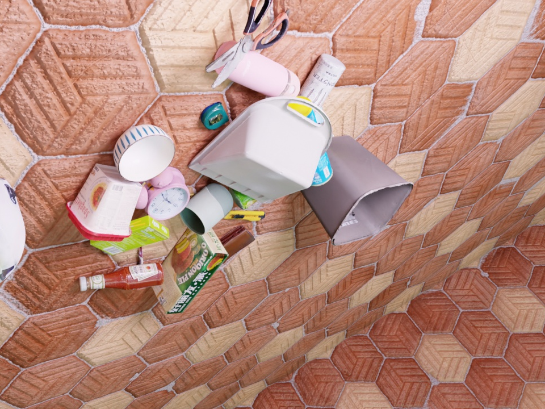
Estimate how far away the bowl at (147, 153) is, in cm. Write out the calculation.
Edges: (113, 153), (174, 153)
True size across the view ≈ 11.6 cm
Size in the image = 174 - 113 = 61 px
Focal length ≈ 520 px
Depth = focal length * true size / size in the image = 520 * 11.6 / 61 = 98.9 cm
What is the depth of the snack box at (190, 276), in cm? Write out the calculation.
Edges: (215, 233), (159, 302)
True size across the view ≈ 23.0 cm
Size in the image = sqrt((215 - 159)^2 + (302 - 233)^2) = 89 px
Depth = focal length * true size / size in the image = 520 * 23.0 / 89 = 134.4 cm
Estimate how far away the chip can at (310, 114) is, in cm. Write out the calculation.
Edges: (300, 96), (326, 183)
True size across the view ≈ 19.6 cm
Size in the image = sqrt((326 - 300)^2 + (183 - 96)^2) = 91 px
Depth = focal length * true size / size in the image = 520 * 19.6 / 91 = 112.0 cm
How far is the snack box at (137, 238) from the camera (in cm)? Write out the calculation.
Edges: (93, 246), (163, 225)
True size across the view ≈ 16.3 cm
Size in the image = sqrt((163 - 93)^2 + (246 - 225)^2) = 73 px
Depth = focal length * true size / size in the image = 520 * 16.3 / 73 = 116.1 cm
